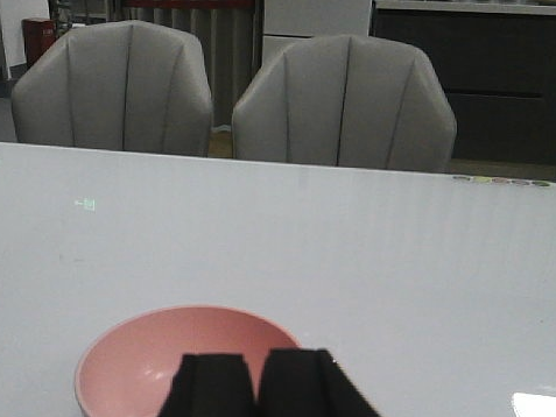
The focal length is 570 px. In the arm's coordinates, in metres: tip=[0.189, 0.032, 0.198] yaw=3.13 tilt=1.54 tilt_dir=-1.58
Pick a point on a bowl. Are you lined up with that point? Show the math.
Bowl: at (125, 373)
Where the gripper would land if it went straight down: (257, 395)
Gap right in the image ≈ -0.083 m
Gap up in the image ≈ 0.214 m
Image right, in the arm's axes = (cos(yaw), sin(yaw)) = (cos(3.13), sin(3.13)) = (-1.000, 0.012)
Image up, in the arm's axes = (-sin(yaw), cos(yaw)) = (-0.012, -1.000)
Move = gap right * image right + gap up * image up = -0.083 * (-1.000, 0.012) + 0.214 * (-0.012, -1.000) = (0.080, -0.215) m
Target = tip + move = (0.189, 0.032) + (0.080, -0.215) = (0.269, -0.183) m
Distance to move = sqrt(0.080^2 + (-0.215)^2) = 0.229 m
Lined up (within 0.02 m)? 0.229 >= 0.02, so no
